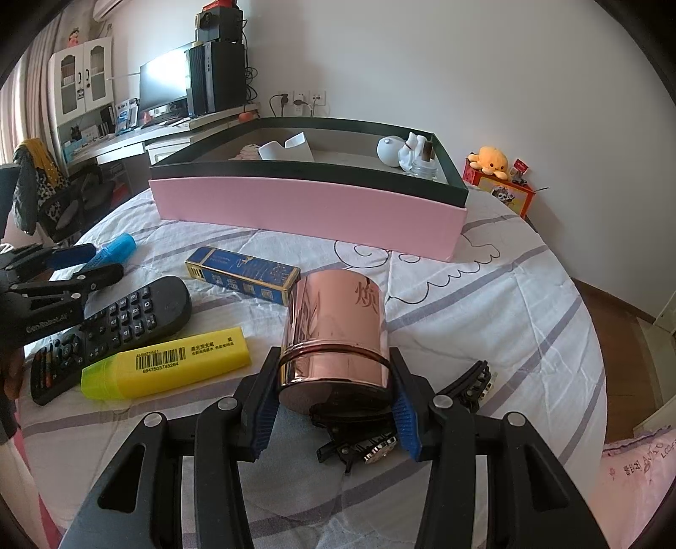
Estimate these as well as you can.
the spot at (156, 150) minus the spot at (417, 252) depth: 63 centimeters
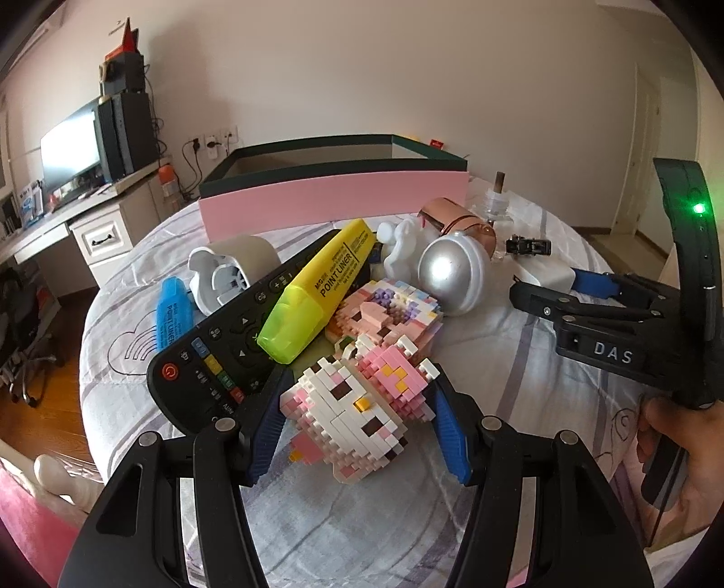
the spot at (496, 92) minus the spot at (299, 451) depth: 106 centimeters
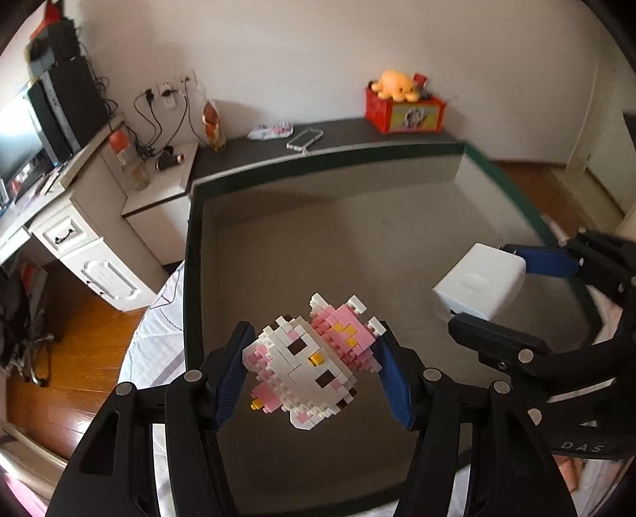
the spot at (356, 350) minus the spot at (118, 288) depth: -70 centimeters
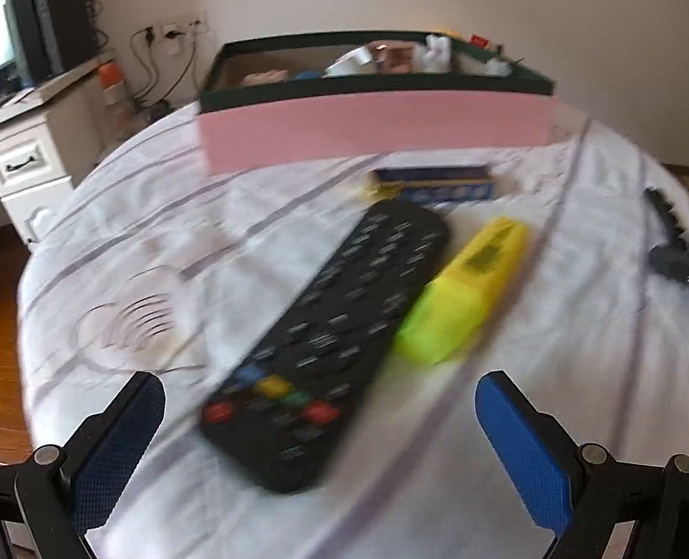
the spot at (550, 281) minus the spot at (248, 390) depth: 5 centimeters
